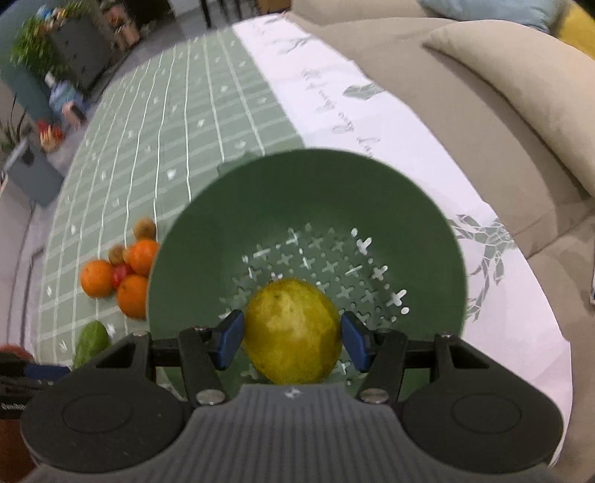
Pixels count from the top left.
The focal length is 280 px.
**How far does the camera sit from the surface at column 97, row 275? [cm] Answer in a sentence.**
The estimated depth of the surface at column 97, row 275 from the camera is 24.4 centimeters.

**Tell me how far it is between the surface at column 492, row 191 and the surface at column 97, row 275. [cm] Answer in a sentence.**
The estimated distance from the surface at column 97, row 275 to the surface at column 492, row 191 is 44.5 centimeters.

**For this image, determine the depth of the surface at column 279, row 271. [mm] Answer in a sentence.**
The surface at column 279, row 271 is at a depth of 245 millimeters.

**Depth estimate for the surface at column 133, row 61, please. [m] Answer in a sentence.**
Along the camera's viewing axis, the surface at column 133, row 61 is 2.226 meters out.

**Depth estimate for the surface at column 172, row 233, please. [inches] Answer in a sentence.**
The camera sees the surface at column 172, row 233 at a depth of 7.3 inches.

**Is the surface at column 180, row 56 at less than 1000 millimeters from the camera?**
yep

